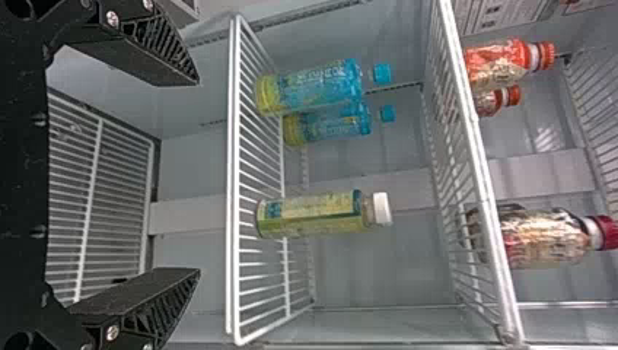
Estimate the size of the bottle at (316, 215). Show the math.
Real size ≈ 17.9 cm
Edges: (256, 222), (388, 207)
Size in the image = √((388 - 256)² + (222 - 207)²) = 133 px
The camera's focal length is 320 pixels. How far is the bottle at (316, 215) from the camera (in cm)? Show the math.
Distance = focal length × real size / size in the image = 320 × 17.9 / 133 = 43.1 cm
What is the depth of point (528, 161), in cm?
62.2
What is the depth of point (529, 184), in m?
0.613
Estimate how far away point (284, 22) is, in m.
0.504
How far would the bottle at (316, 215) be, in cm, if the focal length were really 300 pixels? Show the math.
Distance = focal length × real size / size in the image = 300 × 17.9 / 133 = 40.4 cm
